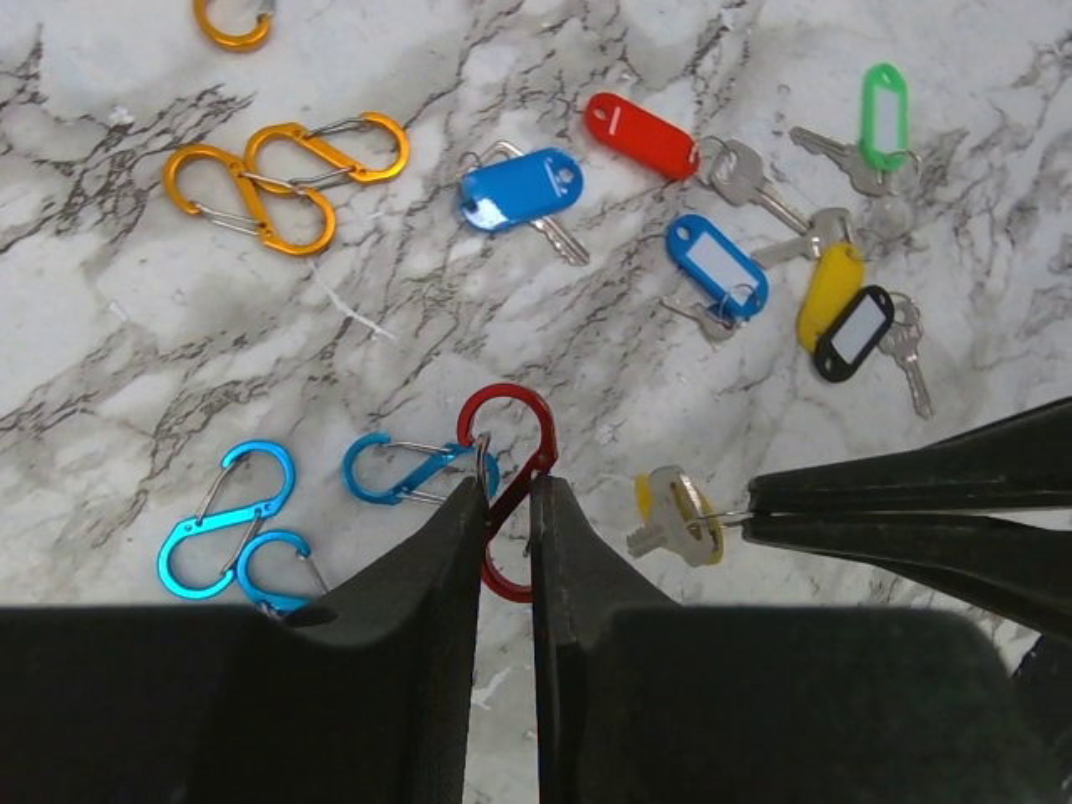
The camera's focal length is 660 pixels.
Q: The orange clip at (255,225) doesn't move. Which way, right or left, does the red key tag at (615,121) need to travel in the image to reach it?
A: left
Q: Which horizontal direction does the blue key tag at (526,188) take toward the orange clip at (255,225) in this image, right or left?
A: left
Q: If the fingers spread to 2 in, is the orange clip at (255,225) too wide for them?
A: no
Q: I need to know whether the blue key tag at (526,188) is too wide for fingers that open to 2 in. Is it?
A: no
